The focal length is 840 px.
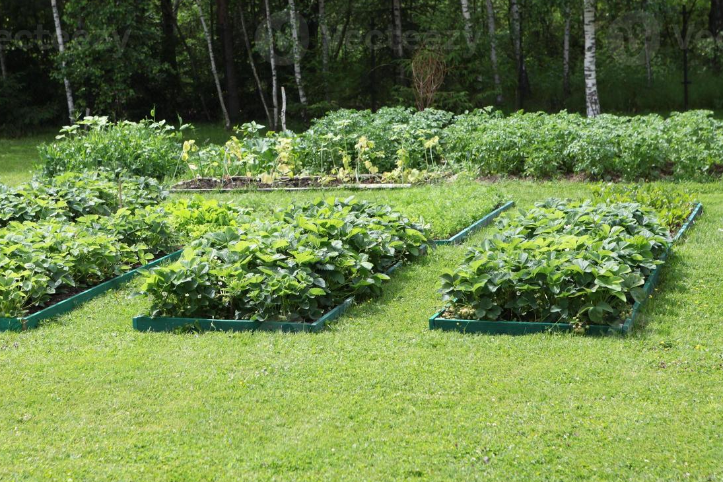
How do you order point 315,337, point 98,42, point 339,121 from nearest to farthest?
point 315,337 → point 339,121 → point 98,42

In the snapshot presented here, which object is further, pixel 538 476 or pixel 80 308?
pixel 80 308

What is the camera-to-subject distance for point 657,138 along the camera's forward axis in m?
10.3

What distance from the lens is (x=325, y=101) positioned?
737 inches

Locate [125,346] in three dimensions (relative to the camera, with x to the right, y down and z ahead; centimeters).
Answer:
(-141, 63, 501)

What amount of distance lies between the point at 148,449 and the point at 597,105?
1413 cm

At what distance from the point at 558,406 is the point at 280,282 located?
6.45 feet

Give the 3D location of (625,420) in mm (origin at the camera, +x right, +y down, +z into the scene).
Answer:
(1168, 795, 3811)

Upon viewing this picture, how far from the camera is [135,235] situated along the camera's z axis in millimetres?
7141

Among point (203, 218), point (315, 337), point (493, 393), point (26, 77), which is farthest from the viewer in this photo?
point (26, 77)

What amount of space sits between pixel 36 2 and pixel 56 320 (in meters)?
20.5

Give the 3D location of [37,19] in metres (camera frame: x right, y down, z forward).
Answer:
(-9.37, -6.40, 23.78)

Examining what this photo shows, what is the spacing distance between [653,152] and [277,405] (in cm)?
751

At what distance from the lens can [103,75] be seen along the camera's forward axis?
19283 millimetres

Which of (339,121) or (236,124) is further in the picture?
(236,124)

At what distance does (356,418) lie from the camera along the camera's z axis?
3.92m

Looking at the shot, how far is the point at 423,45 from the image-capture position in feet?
61.0

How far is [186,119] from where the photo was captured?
79.8 ft

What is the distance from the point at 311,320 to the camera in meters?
5.36

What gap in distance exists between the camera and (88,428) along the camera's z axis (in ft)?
12.7

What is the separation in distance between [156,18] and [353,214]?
728 inches

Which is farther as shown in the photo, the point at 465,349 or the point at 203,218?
the point at 203,218

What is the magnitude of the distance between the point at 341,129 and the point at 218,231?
19.7 feet
